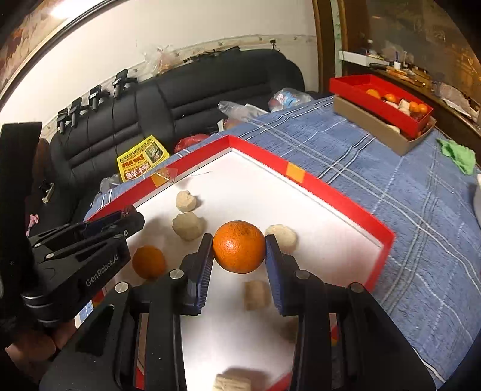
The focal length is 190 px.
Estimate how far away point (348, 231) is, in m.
0.17
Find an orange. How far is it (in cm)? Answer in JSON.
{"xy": [239, 247], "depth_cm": 9.7}
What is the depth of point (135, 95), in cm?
83.0
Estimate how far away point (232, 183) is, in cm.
23.4
